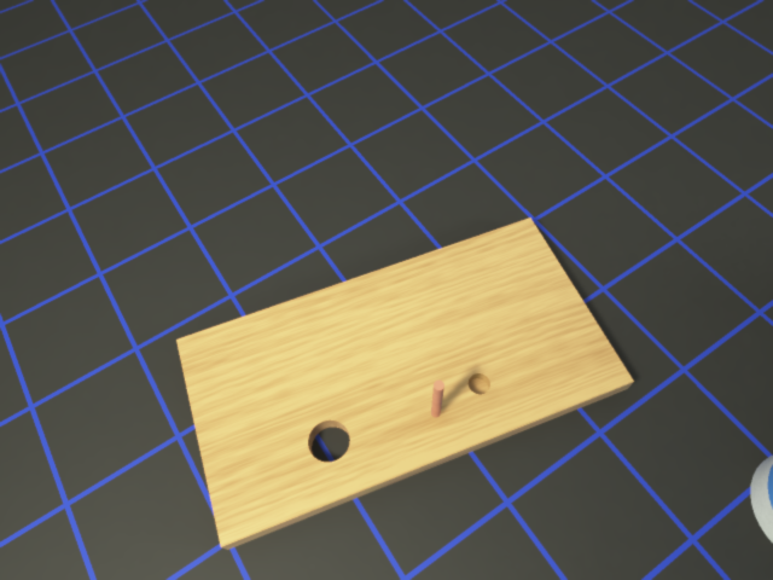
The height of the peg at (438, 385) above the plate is 39 millimetres.
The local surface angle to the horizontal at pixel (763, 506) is 90 degrees.
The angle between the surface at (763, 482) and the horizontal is 89 degrees.
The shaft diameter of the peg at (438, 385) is 5 millimetres.
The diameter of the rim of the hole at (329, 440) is 20 millimetres.
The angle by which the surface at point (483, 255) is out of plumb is 90 degrees.
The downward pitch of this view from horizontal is 60 degrees.
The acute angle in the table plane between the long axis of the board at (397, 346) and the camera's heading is 73 degrees.
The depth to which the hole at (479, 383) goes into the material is 7 millimetres.
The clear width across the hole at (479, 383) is 11 millimetres.
